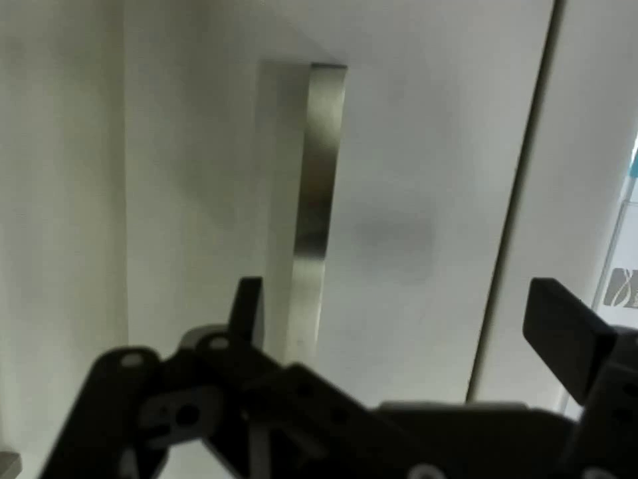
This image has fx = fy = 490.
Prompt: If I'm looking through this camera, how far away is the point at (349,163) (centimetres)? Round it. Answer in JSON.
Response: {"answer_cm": 19}

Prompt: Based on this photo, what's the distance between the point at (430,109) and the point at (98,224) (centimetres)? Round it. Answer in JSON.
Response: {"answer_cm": 16}

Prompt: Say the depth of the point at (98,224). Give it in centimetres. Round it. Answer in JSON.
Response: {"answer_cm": 24}

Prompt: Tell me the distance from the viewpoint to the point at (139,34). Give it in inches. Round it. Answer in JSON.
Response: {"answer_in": 7}

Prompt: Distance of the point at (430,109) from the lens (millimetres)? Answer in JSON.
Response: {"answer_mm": 187}

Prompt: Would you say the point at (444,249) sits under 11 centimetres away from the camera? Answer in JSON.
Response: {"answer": false}

